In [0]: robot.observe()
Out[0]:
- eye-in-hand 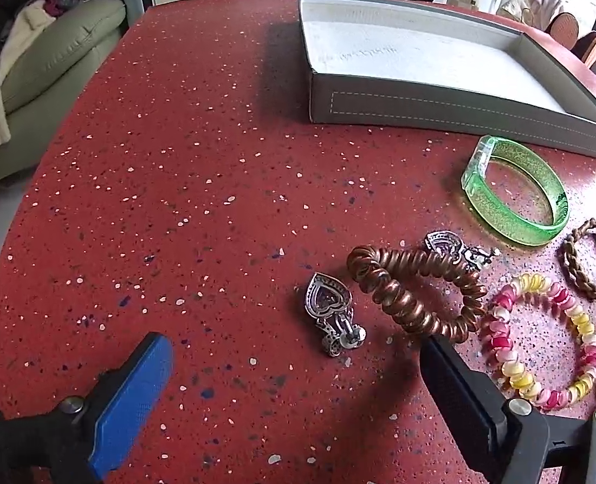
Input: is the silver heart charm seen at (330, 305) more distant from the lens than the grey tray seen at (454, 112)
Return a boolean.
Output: false
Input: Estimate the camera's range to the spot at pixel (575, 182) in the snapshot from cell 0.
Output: The spot at pixel (575, 182) in the snapshot from cell 0 appears at a camera distance of 18.3 cm.
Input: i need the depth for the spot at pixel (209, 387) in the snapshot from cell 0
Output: The distance between the lens and the spot at pixel (209, 387) in the snapshot from cell 0 is 11.3 cm.
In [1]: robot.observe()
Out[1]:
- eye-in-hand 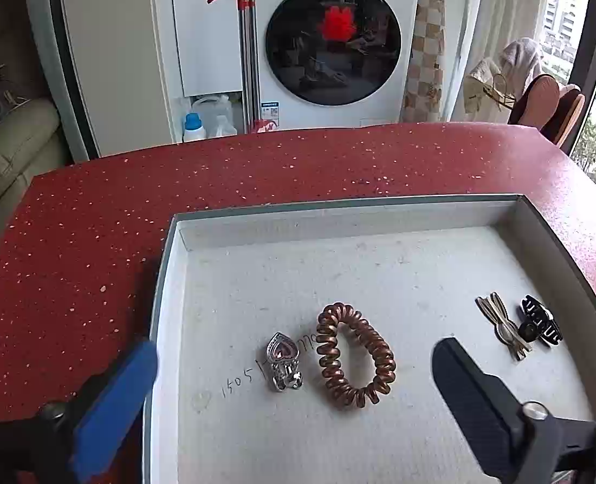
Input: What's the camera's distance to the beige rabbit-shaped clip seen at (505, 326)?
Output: The camera depth at the beige rabbit-shaped clip seen at (505, 326) is 19.0 cm.
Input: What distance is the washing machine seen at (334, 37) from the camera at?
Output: The range from the camera to the washing machine seen at (334, 37) is 99.7 cm.
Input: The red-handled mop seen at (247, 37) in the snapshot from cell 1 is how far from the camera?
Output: From the lens, the red-handled mop seen at (247, 37) in the snapshot from cell 1 is about 80.8 cm away.
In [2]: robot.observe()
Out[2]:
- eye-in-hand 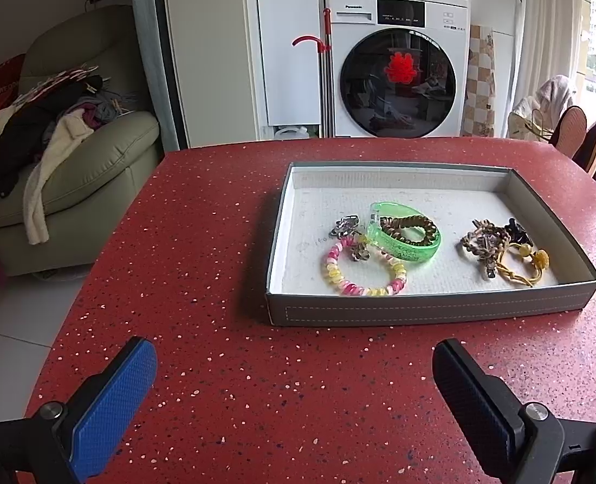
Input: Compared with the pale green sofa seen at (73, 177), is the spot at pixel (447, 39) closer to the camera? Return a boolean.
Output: false
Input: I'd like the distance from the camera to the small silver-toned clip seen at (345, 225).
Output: The depth of the small silver-toned clip seen at (345, 225) is 31.9 cm.
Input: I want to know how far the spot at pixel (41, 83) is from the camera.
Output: The spot at pixel (41, 83) appears at a camera distance of 89.9 cm.
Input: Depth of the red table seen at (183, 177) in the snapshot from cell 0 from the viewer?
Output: The red table seen at (183, 177) in the snapshot from cell 0 lies at roughly 17.2 cm from the camera.
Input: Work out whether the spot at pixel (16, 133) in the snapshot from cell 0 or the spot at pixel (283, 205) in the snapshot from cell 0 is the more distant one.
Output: Measured from the camera, the farther of the spot at pixel (16, 133) in the snapshot from cell 0 and the spot at pixel (283, 205) in the snapshot from cell 0 is the spot at pixel (16, 133) in the snapshot from cell 0.
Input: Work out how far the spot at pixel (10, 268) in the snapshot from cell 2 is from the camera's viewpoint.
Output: Seen from the camera, the spot at pixel (10, 268) in the snapshot from cell 2 lies at a depth of 90.9 cm.
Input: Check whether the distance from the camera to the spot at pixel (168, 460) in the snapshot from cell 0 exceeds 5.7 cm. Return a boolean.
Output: true
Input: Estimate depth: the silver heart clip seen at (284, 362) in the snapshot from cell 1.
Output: The distance between the camera and the silver heart clip seen at (284, 362) in the snapshot from cell 1 comes out to 17.2 cm.
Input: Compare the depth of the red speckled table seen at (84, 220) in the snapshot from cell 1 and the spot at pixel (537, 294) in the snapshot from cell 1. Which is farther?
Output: Of the red speckled table seen at (84, 220) in the snapshot from cell 1 and the spot at pixel (537, 294) in the snapshot from cell 1, the camera is farther from the red speckled table seen at (84, 220) in the snapshot from cell 1.
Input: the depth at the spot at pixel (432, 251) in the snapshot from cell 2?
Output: The z-distance from the camera to the spot at pixel (432, 251) in the snapshot from cell 2 is 27.1 cm.
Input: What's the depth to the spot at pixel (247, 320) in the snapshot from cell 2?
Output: The distance between the lens and the spot at pixel (247, 320) in the snapshot from cell 2 is 24.9 cm.
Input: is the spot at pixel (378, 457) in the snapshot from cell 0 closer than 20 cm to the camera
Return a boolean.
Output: true
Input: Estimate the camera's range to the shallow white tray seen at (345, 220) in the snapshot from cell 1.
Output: By my estimate, the shallow white tray seen at (345, 220) in the snapshot from cell 1 is 23.7 cm from the camera.
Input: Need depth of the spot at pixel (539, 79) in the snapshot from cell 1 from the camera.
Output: The distance between the lens and the spot at pixel (539, 79) in the snapshot from cell 1 is 63.8 cm.
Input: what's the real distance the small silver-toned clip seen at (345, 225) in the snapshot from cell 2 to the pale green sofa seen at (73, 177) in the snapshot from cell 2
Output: Going straight from the small silver-toned clip seen at (345, 225) in the snapshot from cell 2 to the pale green sofa seen at (73, 177) in the snapshot from cell 2 covers 85.0 cm.
